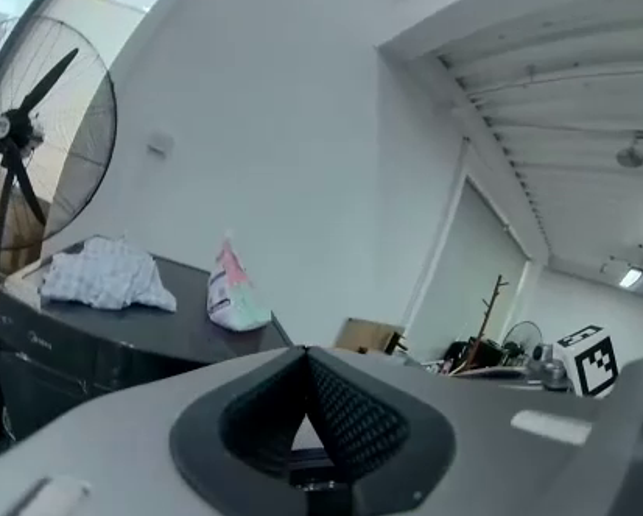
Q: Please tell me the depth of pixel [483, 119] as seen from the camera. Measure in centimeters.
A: I'd say 164.1 cm.
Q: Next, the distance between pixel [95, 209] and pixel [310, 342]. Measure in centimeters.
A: Roughly 130.2 cm in a straight line.
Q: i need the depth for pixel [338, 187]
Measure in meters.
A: About 1.224 m from the camera.
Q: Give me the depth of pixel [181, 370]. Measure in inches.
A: Estimated at 12.4 in.
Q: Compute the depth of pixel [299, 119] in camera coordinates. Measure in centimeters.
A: The depth is 102.1 cm.
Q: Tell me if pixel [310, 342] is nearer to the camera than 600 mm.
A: No
